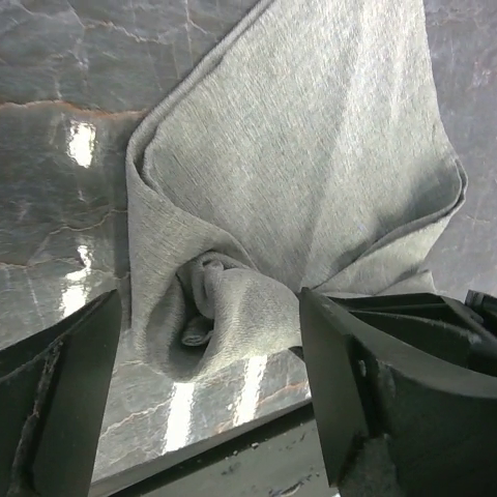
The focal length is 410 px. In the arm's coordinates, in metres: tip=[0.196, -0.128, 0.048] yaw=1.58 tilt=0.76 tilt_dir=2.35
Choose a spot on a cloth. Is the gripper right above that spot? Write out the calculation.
Cloth: at (296, 166)
Where the gripper would land: (165, 269)
Gap right in the image ~ 0.083 m
Gap up in the image ~ 0.034 m
Image right, in the arm's axes = (cos(yaw), sin(yaw)) = (cos(1.58), sin(1.58)) = (-0.009, 1.000)
Image up, in the arm's axes = (-sin(yaw), cos(yaw)) = (-1.000, -0.009)
Move = gap right * image right + gap up * image up = 0.083 * (-0.009, 1.000) + 0.034 * (-1.000, -0.009) = (-0.035, 0.083) m
New position = tip + move = (0.196, -0.128) + (-0.035, 0.083) = (0.161, -0.045) m
Length of the move = sqrt((-0.035)**2 + 0.083**2) = 0.090 m
Lined up (within 0.02 m)? 0.090 >= 0.02, so no
